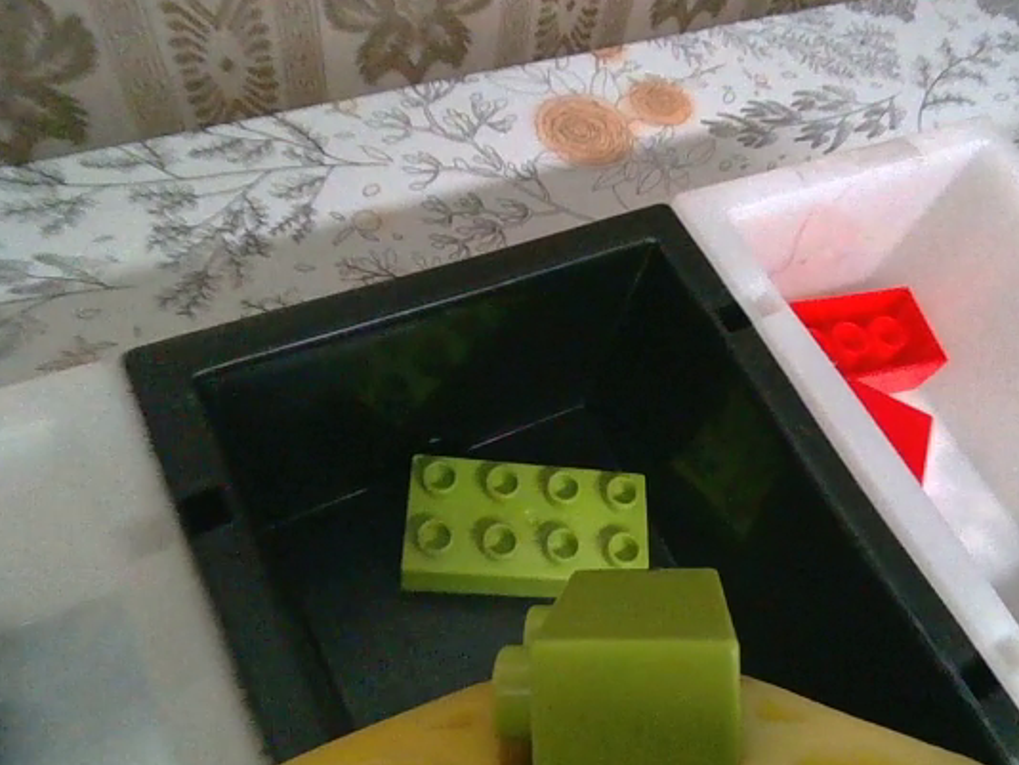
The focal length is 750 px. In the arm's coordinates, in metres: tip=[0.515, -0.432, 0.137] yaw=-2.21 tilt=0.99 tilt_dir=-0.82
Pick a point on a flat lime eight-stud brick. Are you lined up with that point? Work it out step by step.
Flat lime eight-stud brick: pixel (527, 527)
Going straight down, the gripper lands at: (619, 717)
Error right in the picture ≈ -0.003 m
Error up in the picture ≈ 0.060 m
Picture right, in the arm's axes = (cos(yaw), sin(yaw)) = (cos(-2.21), sin(-2.21)) = (-0.597, -0.803)
Picture up, in the arm's axes = (-sin(yaw), cos(yaw)) = (0.803, -0.597)
Move = error right * picture right + error up * picture up = -0.003 * (-0.597, -0.803) + 0.060 * (0.803, -0.597) = (0.050, -0.033) m
Goal = tip + move = (0.515, -0.432) + (0.050, -0.033) = (0.565, -0.465) m
Distance to move = sqrt(0.050^2 + (-0.033)^2) = 0.060 m
Lined up (within 0.02 m)? 0.060 >= 0.02, so no
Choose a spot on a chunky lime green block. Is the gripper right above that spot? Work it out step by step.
Chunky lime green block: pixel (628, 741)
Going straight down, the gripper lands at: (619, 717)
Error right in the picture ≈ -0.007 m
Error up in the picture ≈ -0.006 m
Picture right, in the arm's axes = (cos(yaw), sin(yaw)) = (cos(-2.21), sin(-2.21)) = (-0.597, -0.803)
Picture up, in the arm's axes = (-sin(yaw), cos(yaw)) = (0.803, -0.597)
Move = error right * picture right + error up * picture up = -0.007 * (-0.597, -0.803) + (-0.006) * (0.803, -0.597) = (-0.001, 0.009) m
Goal = tip + move = (0.515, -0.432) + (-0.001, 0.009) = (0.514, -0.423) m
Distance to move = sqrt((-0.001)^2 + 0.009^2) = 0.009 m
Lined up (within 0.02 m)? 0.009 < 0.02, so yes
